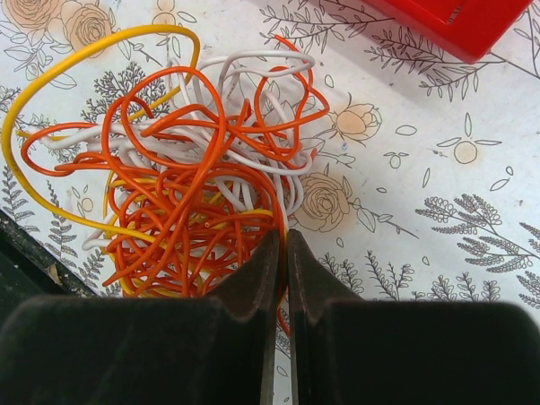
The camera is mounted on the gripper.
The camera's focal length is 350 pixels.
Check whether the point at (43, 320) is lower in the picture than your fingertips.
yes
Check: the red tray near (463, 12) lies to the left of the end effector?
no
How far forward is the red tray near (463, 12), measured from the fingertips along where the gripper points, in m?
about 0.032 m
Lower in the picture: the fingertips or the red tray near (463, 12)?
the fingertips
